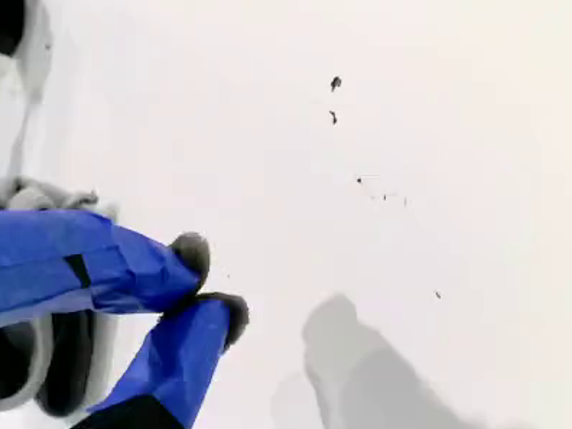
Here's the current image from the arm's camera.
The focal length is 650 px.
the spot at pixel (491, 133) z-depth = 126 millimeters.
d(the spot at pixel (491, 133), the spot at pixel (393, 129)) = 28 millimeters.
Distance (the spot at pixel (181, 80), the spot at pixel (370, 122)) = 125 millimeters.
camera range to the spot at pixel (370, 122) = 158 millimeters.
depth to the spot at pixel (325, 246) = 164 millimeters.
camera-to-spot at pixel (475, 72) distance = 133 millimeters.
